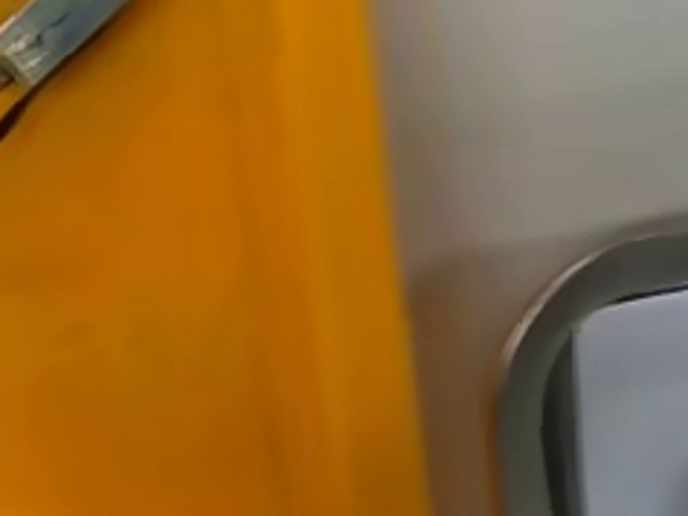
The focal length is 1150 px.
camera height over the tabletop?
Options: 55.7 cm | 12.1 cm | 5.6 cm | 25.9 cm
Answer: 25.9 cm
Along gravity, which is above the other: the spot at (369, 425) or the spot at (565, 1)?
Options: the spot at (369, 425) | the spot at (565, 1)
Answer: the spot at (369, 425)
